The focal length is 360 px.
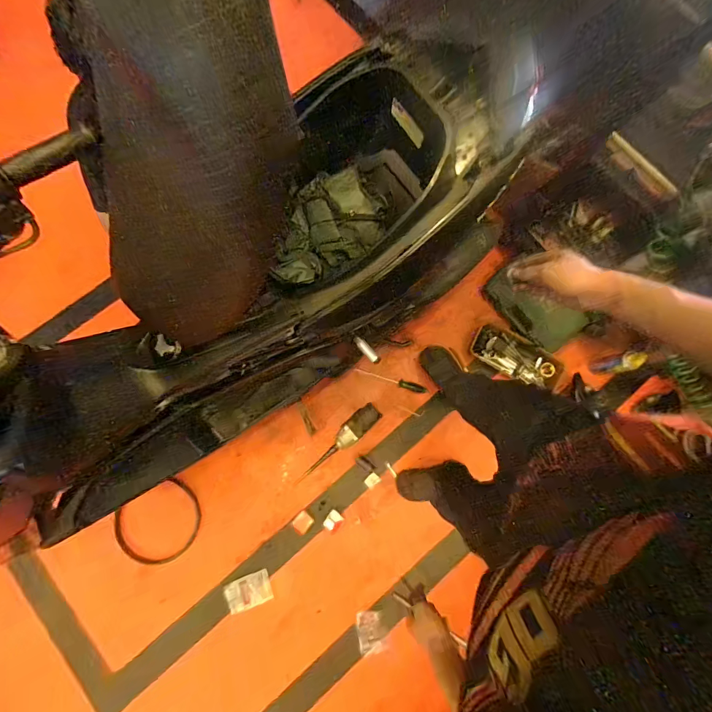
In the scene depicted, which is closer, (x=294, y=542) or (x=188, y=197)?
(x=188, y=197)

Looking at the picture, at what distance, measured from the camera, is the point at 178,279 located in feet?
2.838

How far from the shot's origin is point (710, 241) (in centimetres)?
79.9

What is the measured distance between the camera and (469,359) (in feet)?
4.527

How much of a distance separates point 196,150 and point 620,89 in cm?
113.1

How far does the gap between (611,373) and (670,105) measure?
81.0cm

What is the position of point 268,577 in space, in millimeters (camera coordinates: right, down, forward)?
(-306, 776, 1272)

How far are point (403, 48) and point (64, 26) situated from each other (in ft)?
2.083

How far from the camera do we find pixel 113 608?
1.213 m

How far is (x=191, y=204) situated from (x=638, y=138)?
1.174m

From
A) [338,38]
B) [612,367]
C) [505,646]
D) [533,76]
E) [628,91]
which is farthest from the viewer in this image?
[338,38]

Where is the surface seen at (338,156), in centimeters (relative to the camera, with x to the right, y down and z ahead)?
(-4.1, -46.5, 82.9)

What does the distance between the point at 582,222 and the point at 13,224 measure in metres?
1.574

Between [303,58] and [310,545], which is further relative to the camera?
[303,58]

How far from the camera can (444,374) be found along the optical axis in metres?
1.366

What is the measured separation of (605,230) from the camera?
1.275 metres

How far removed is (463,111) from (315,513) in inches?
49.23

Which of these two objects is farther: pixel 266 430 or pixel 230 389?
pixel 266 430

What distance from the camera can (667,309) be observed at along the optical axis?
379mm

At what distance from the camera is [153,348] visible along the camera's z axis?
85.4 cm

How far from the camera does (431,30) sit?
658 millimetres

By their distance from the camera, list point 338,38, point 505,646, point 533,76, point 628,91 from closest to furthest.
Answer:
point 505,646
point 533,76
point 628,91
point 338,38

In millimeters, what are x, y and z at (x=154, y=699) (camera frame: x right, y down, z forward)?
(-672, 1147, 1230)
